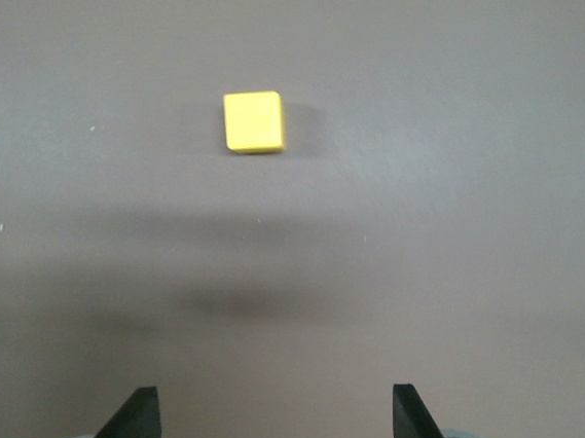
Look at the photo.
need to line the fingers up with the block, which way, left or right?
left

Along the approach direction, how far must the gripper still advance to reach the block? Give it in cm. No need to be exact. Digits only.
22

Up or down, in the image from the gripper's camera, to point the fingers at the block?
up

